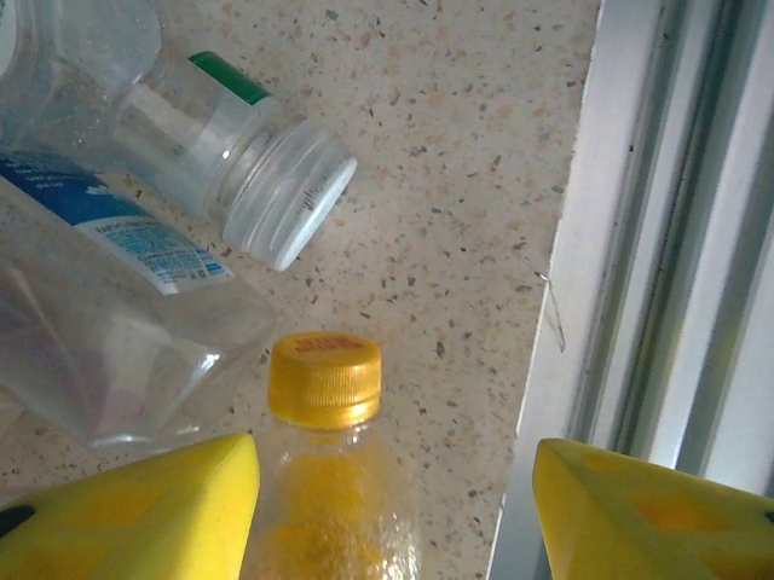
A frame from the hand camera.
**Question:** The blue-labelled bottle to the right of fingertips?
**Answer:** no

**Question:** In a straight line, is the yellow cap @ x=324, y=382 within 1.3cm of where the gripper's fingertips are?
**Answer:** no

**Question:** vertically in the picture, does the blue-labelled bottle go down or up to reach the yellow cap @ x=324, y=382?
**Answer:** down

